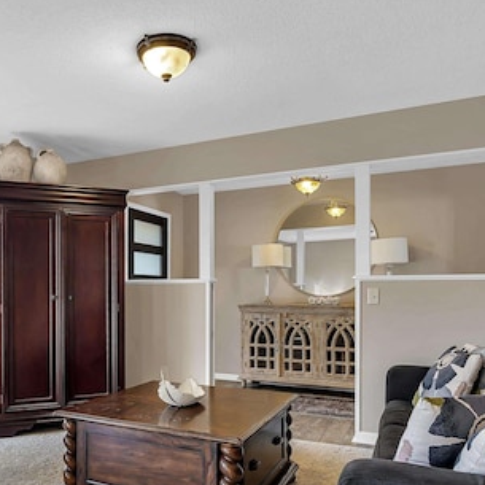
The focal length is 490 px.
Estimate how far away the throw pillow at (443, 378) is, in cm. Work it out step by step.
Edges: (413, 404), (478, 348)
True size ≈ 40.6 cm
Size in pixels = √((478 - 413)² + (404 - 348)²) = 86 px
Distance = focal length × true size / size in pixels = 490 × 40.6 / 86 = 231.3 cm
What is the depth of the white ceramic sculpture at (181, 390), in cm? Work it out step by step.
Edges: (157, 390), (205, 390)
True size ≈ 24.0 cm
Size in pixels = 205 - 157 = 48 px
Distance = focal length × true size / size in pixels = 490 × 24.0 / 48 = 245.0 cm
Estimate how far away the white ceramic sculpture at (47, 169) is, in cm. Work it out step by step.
Edges: (49, 149), (49, 184)
True size ≈ 28.8 cm
Size in pixels = 184 - 149 = 35 px
Distance = focal length × true size / size in pixels = 490 × 28.8 / 35 = 403.2 cm
